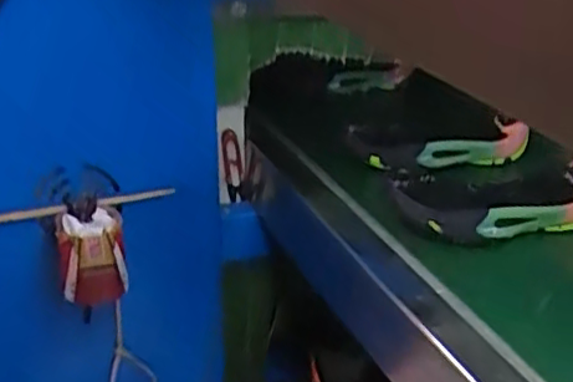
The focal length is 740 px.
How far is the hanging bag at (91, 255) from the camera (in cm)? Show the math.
Opposite edges: (98, 205), (98, 304)
Physical size ~ 10.4 cm
Size in the image = 304 - 205 = 99 px
Distance = focal length * physical size / size in the image = 740 * 10.4 / 99 = 77.7 cm
